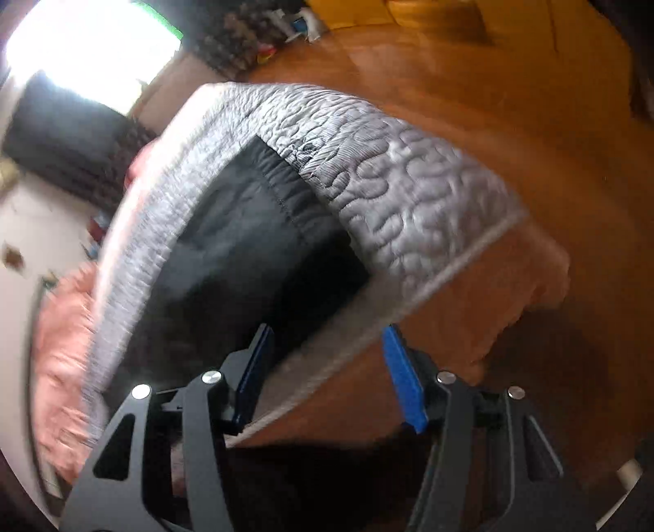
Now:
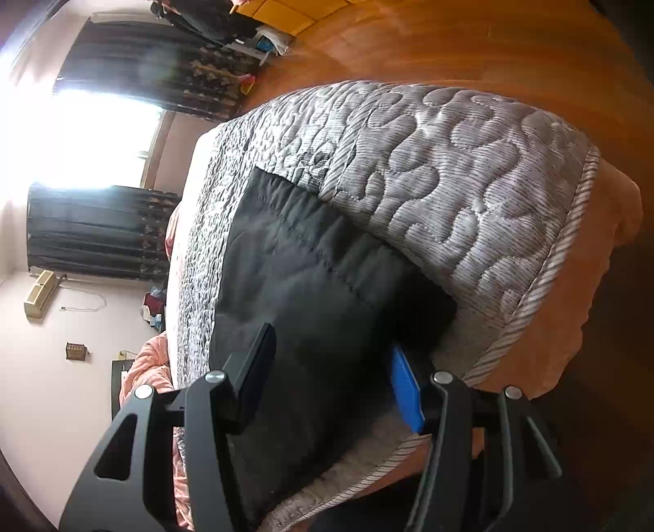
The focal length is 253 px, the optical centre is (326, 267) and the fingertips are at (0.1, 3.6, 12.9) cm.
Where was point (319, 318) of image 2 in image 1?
[267, 250]
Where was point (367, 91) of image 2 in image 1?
[365, 112]
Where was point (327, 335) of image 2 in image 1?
[268, 261]
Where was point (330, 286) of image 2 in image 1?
[285, 226]
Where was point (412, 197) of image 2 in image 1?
[363, 196]
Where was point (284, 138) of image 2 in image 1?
[285, 121]
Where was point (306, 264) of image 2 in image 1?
[272, 212]
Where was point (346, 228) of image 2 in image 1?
[309, 196]
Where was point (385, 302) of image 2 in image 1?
[318, 244]
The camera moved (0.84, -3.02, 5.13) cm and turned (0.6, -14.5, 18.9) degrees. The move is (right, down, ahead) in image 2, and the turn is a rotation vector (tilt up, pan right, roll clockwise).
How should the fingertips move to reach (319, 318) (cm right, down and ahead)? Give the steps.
Match in image 1: (267, 250)
Lens distortion: small
Corrected for the turn = (267, 250) rotated by (-0.6, 14.5, -18.9) degrees = (329, 262)
Disparity in y = 262 - 318 = -56 px
Pixels from centre = 262 - 267 = -5 px
Depth = (focal length × move down - pixels from centre × move ahead) / disparity = (253 × (-3.02) - (-5) × 5.13) / (-56) = (-764.06 - (-25.65)) / (-56) = -738.41 / (-56) = 13.2 cm
Right of the camera = (x - centre x) × depth / focal length = (319 - 326) × 13.2 / 253 = -0.4 cm
Down from the camera = (y - centre y) × depth / focal length = (318 - 267) × 13.2 / 253 = 2.7 cm
Offset = (right, down, depth) - fingertips = (-0.4, 2.7, 13.2) - (0.1, 3.6, 12.9) = (-0.5, -0.9, 0.3) cm
Between the fingers? maybe
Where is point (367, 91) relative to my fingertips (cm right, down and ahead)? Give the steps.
Match in image 1: (365, 112)
Lens distortion: too large to triangulate
Estimated depth ≈ 18.7 cm
Right of the camera ≈ 3.7 cm
Down from the camera ≈ -16.0 cm
Offset = (right, down, depth) - fingertips = (3.7, -16.0, 18.7) - (0.1, 3.6, 12.9) = (3.6, -19.6, 5.8) cm
Between the fingers? no
